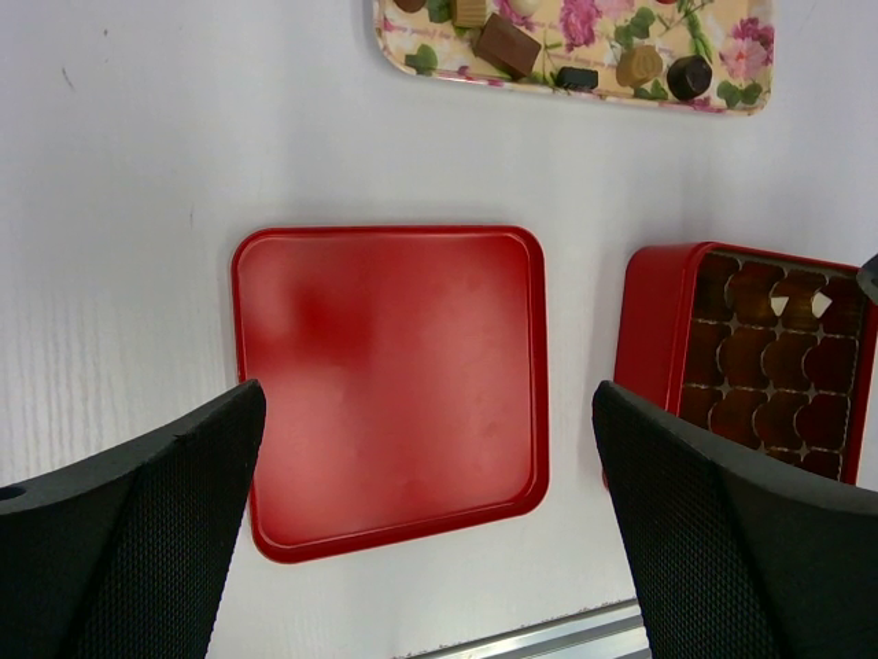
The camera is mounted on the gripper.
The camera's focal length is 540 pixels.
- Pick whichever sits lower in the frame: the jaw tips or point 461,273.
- the jaw tips
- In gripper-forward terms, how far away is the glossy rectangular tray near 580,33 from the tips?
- 28.4 centimeters
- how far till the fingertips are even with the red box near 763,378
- 12.8 centimeters
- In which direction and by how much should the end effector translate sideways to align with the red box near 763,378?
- right 22.7 centimeters
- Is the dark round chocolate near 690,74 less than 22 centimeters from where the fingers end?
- no
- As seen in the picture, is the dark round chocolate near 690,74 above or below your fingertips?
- above
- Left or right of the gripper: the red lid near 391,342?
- left
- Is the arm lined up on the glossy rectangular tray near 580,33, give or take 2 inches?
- no
